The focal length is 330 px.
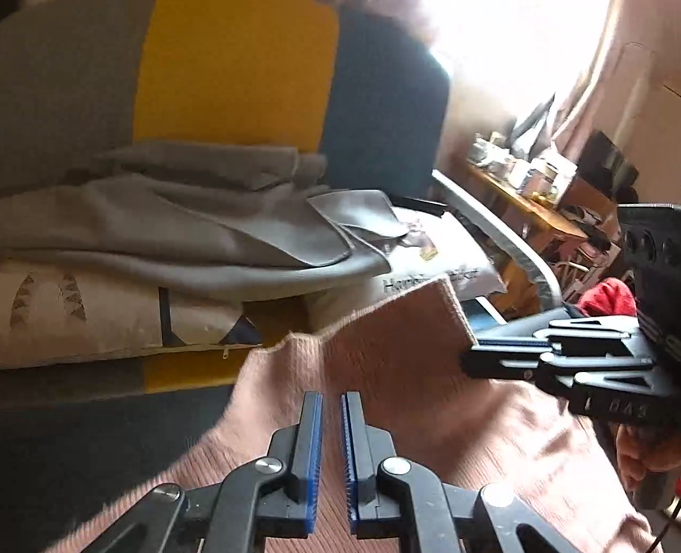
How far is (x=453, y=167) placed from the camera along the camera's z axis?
1.228m

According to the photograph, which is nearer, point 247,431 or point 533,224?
point 247,431

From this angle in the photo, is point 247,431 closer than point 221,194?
Yes

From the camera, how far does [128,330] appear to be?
1.116 feet

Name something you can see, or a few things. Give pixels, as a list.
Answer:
- pink garment (392, 422)

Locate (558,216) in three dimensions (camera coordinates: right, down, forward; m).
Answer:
(0.872, -0.265, 1.104)

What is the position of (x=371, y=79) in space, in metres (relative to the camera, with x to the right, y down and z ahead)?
(0.069, -0.438, 0.635)

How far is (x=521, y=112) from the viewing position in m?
1.219

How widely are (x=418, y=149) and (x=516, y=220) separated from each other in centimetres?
54.2

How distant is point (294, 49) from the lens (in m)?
0.522

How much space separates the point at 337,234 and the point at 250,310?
0.608ft

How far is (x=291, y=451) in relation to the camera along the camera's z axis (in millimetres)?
84

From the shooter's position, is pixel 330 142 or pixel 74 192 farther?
pixel 330 142

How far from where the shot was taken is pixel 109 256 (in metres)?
0.356

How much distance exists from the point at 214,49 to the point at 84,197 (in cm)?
32.7

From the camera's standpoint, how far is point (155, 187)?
1.439 feet

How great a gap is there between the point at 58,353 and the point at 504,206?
1.289m

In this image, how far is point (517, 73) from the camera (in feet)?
3.553
